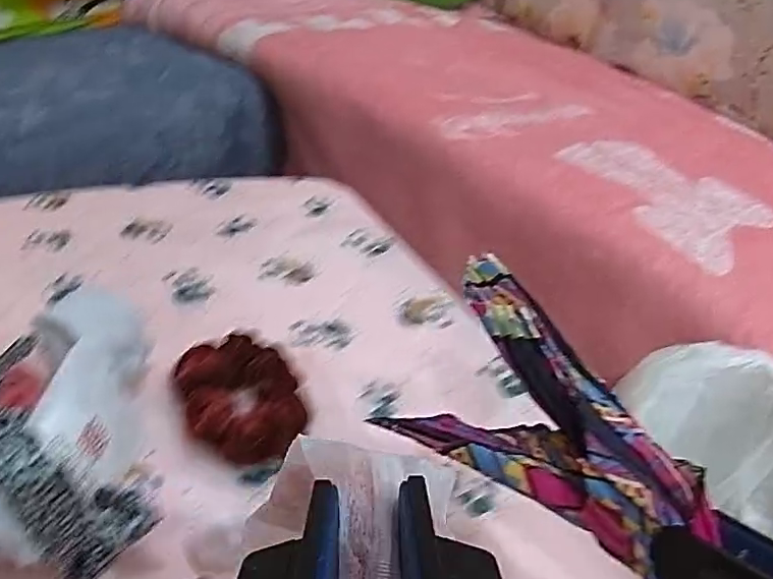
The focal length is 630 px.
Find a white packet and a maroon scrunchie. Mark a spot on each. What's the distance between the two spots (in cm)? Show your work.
White packet: at (91, 388), depth ≈ 27.0 cm
Maroon scrunchie: at (239, 397), depth ≈ 31.9 cm
Difference in the image plane ≈ 6.2 cm
Depth difference = 31.9 - 27.0 = 4.9 cm
Total distance = √(difference in the image plane² + depth difference²) = √(6.2² + 4.9²) = 7.9 cm
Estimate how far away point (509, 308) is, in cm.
22.1
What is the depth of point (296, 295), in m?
0.424
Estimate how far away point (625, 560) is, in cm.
18.3
